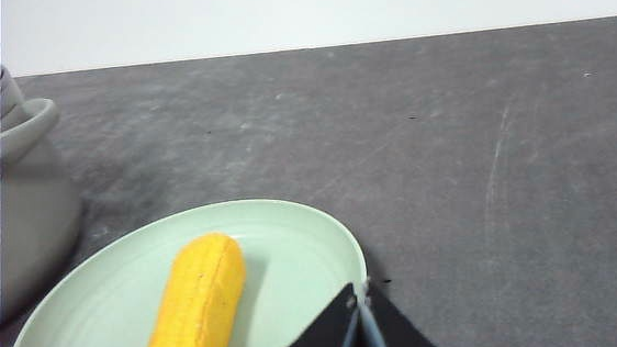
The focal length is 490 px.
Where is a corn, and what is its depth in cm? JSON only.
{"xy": [199, 312], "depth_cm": 25.7}
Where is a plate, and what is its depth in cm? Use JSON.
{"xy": [296, 256], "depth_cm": 33.5}
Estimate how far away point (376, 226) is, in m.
0.361
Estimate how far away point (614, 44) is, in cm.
59.8
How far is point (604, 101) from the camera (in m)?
0.477
